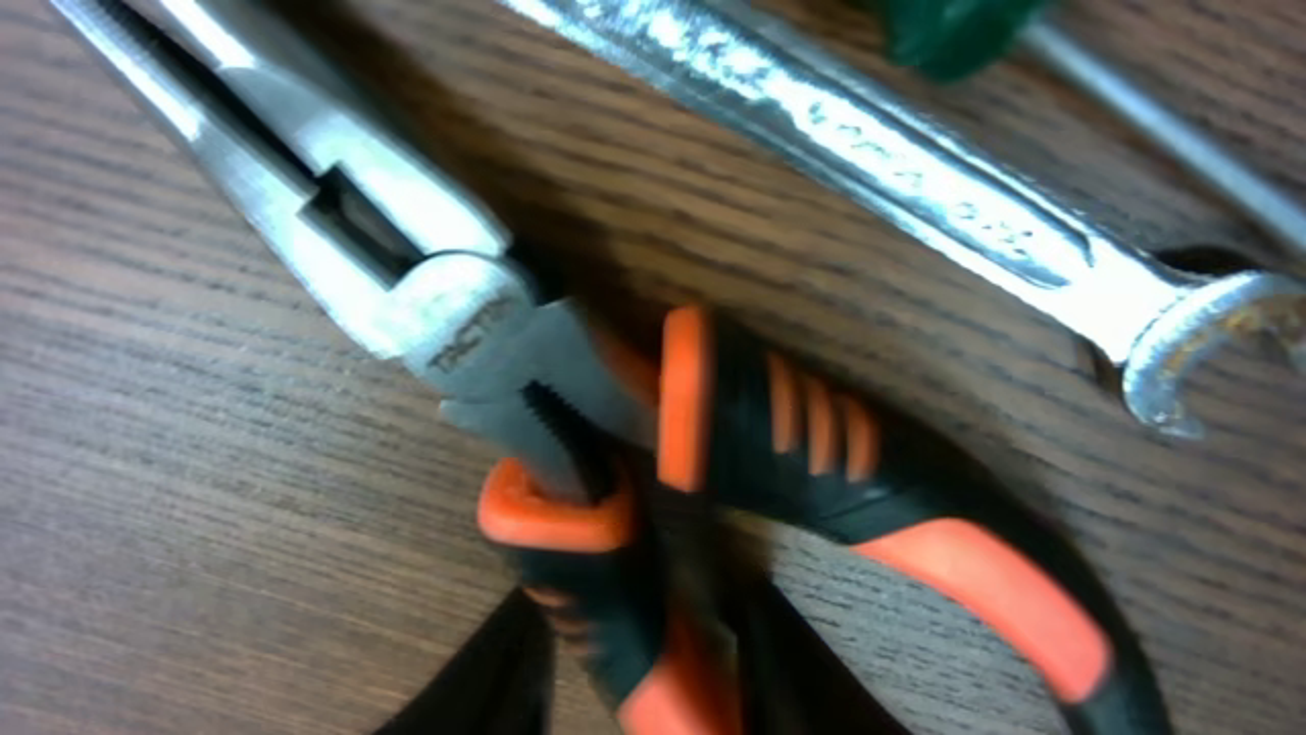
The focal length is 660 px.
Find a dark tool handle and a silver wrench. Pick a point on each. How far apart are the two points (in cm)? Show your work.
Dark tool handle: at (582, 550), depth ≈ 7.0 cm
Silver wrench: at (709, 50), depth ≈ 6.3 cm
Offset across the image ≈ 5.2 cm
Depth offset = 7.0 - 6.3 = 0.7 cm
Distance = √(offset across the image² + depth offset²) = √(5.2² + 0.7²) = 5.2 cm
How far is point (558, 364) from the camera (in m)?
0.07
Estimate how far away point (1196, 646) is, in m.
0.09
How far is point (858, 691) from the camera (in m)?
0.06
